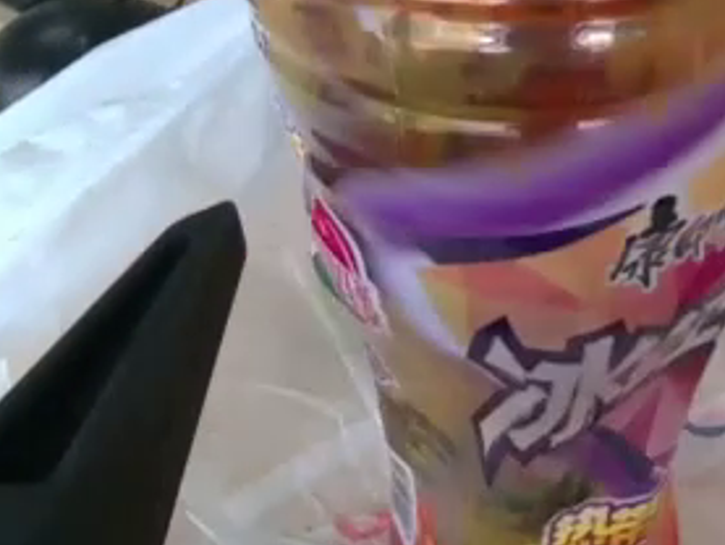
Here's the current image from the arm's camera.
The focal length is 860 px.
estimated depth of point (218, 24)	23.0cm.
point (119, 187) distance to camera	21.1cm.
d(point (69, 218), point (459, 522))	11.9cm.
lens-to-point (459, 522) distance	13.1cm.
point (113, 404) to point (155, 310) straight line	1.6cm.
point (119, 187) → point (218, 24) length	5.2cm.
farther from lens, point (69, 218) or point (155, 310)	Point (69, 218).
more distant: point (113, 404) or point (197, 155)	Point (197, 155).
